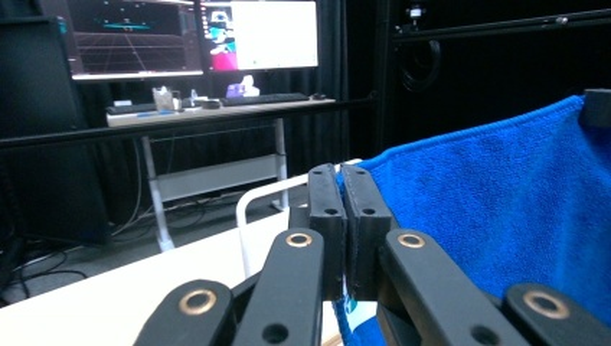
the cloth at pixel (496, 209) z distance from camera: 8in
